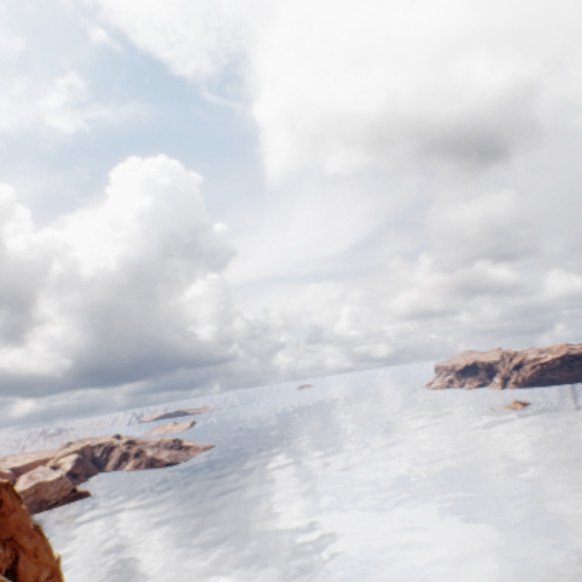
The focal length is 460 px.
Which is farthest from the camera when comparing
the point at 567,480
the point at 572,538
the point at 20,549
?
the point at 567,480

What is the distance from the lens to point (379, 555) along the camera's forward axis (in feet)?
182

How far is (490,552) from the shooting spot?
51577 mm

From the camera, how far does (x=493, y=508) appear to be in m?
64.5

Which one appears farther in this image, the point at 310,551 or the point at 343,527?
the point at 343,527

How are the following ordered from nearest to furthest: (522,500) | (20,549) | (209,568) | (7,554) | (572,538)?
(7,554) → (20,549) → (572,538) → (209,568) → (522,500)

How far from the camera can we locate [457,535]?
57.6 m

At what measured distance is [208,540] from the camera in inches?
2795

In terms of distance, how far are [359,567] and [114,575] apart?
3646 cm

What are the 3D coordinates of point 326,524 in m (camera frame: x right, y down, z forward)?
(5.76, 37.88, 69.25)

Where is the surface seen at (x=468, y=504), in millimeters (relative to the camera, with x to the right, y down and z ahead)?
(27967, 33967, 67668)

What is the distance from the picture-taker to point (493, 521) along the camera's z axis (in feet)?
197

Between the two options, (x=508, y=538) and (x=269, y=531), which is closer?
(x=508, y=538)

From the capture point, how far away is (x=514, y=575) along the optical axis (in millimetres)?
45740

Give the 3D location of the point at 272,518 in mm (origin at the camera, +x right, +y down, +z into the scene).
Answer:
(-3166, 40437, 76027)

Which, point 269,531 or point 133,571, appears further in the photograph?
point 269,531

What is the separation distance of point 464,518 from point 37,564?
55.2 metres

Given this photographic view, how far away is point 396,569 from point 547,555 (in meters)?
17.2

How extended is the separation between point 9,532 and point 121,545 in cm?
3398

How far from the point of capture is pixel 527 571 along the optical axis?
46.2 m

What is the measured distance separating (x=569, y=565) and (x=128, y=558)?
61.8 m

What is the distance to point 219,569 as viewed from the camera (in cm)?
5921

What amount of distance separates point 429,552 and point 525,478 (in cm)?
3086
